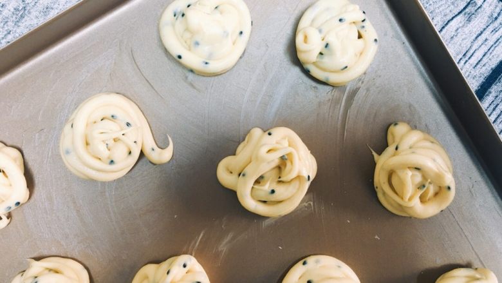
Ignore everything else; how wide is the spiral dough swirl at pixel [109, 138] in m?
roughly 0.044 m
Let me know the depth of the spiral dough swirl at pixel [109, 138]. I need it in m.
roughly 0.344 m
